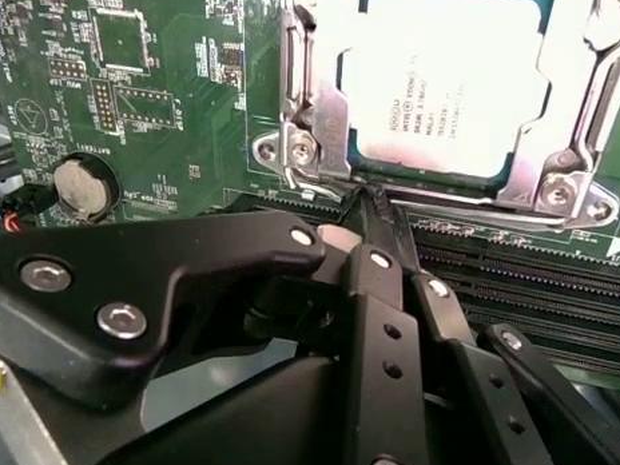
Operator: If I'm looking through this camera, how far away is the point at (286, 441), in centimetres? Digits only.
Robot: 7.2
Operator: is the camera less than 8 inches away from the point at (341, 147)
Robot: Yes
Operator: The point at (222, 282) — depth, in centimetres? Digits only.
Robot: 9.7
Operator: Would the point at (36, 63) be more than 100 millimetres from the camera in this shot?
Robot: Yes
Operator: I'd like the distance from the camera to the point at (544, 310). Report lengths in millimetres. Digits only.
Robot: 157
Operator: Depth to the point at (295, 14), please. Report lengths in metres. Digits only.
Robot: 0.133
